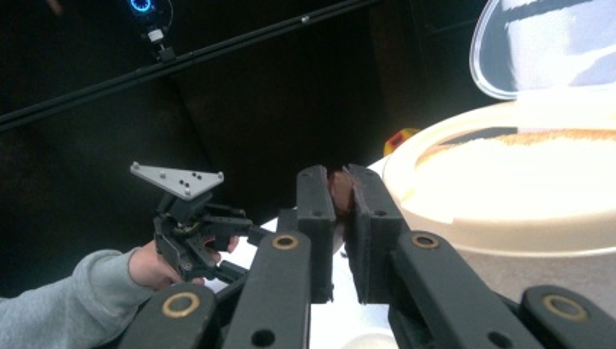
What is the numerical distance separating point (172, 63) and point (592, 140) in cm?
108.6

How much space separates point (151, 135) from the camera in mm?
1143

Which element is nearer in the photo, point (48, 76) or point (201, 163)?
point (48, 76)

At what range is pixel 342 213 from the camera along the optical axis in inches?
3.77

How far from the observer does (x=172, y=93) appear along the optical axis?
1.14 m

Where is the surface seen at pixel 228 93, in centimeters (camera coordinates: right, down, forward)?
(-30.4, -31.0, 122.1)

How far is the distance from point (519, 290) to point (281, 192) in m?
1.23

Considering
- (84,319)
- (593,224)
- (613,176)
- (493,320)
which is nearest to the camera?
(493,320)

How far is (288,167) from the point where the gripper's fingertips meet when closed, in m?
1.27

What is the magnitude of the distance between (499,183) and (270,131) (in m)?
1.16

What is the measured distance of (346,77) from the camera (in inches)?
55.77

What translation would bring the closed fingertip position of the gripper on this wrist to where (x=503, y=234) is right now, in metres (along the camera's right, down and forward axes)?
(0.093, 0.025, 0.050)

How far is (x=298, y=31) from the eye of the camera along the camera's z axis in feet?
4.10

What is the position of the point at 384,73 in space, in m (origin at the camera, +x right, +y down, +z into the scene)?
(0.364, -0.475, 1.492)

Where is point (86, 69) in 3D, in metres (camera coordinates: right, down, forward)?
(-0.708, -0.336, 1.004)

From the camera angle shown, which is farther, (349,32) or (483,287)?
(349,32)

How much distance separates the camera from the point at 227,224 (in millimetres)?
371

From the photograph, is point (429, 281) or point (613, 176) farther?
point (613, 176)

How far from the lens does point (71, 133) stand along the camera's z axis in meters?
1.04

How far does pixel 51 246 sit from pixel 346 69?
1309 millimetres

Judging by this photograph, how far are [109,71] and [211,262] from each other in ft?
3.27

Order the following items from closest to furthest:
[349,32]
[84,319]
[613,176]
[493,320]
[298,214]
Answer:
1. [493,320]
2. [298,214]
3. [613,176]
4. [84,319]
5. [349,32]

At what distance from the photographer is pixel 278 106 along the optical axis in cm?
131.3

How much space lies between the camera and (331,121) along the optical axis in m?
1.43

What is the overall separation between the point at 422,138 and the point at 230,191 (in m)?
1.09

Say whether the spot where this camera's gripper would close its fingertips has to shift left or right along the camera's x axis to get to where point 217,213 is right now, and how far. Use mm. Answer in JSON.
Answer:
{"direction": "left", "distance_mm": 119}

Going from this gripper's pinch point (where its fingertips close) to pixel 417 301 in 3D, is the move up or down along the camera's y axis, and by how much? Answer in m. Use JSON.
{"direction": "down", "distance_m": 0.018}
